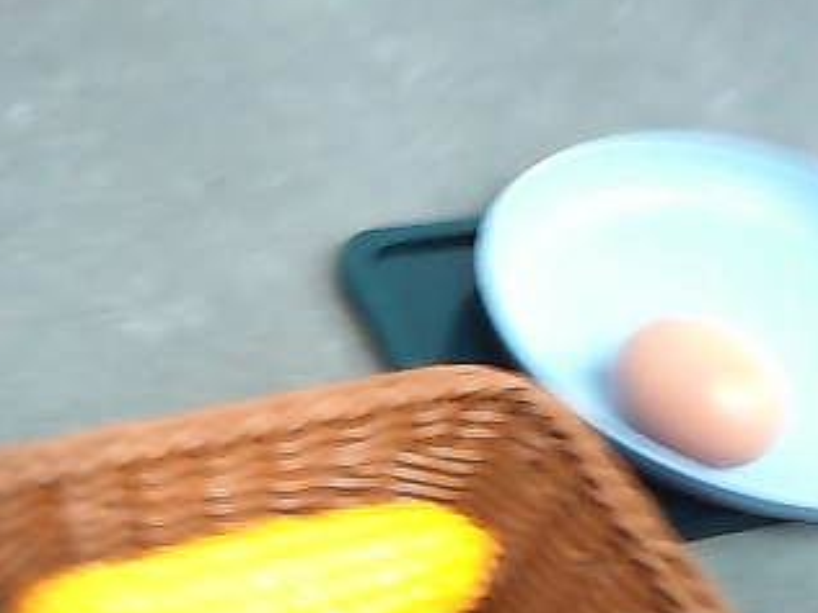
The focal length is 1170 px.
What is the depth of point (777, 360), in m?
0.463
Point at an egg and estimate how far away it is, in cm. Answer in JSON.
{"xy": [697, 391], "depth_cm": 40.8}
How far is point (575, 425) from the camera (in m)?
0.335
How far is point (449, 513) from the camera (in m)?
0.330
